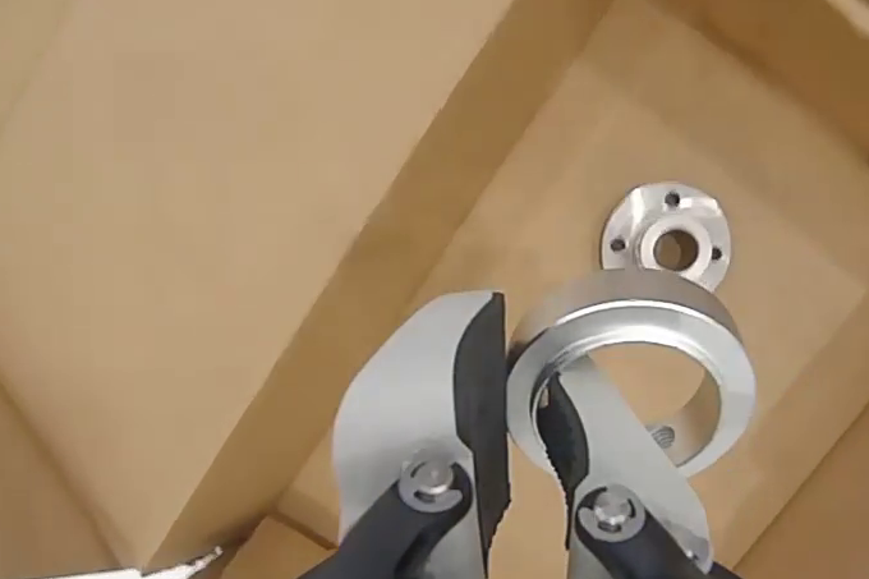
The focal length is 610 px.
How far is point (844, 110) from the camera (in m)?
0.24
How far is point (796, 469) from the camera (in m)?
0.29
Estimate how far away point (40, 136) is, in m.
0.26
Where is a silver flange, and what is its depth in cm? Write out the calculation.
Position in the image: (665, 226)
Endpoints: (609, 219), (732, 243)
Span in pixels = √((732 - 609)² + (243 - 219)²) = 125 px
Real span ≈ 5.4 cm
Distance from the camera = focal length × real span / span in pixels = 610 × 5.4 / 125 = 26.4 cm
